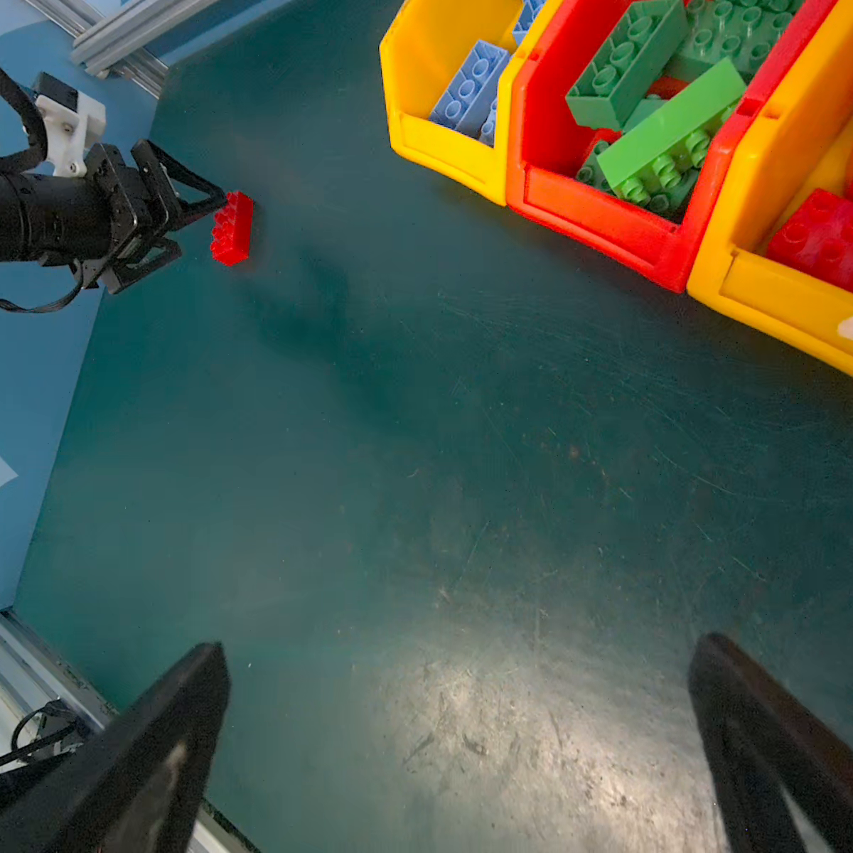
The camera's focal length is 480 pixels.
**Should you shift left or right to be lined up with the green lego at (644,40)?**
right

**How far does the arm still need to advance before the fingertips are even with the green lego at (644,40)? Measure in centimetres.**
24.4 cm

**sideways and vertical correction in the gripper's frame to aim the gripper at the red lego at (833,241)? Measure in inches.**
right 7.0 in; up 2.0 in

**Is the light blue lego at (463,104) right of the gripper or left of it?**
right

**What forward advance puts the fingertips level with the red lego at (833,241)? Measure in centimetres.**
15.5 cm

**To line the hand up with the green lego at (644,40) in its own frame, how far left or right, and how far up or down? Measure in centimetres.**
right 11.4 cm; up 13.3 cm

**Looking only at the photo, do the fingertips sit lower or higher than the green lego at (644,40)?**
lower

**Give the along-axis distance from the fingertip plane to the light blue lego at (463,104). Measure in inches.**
13.1 in

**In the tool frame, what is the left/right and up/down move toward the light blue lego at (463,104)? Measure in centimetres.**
right 2.4 cm; up 11.0 cm

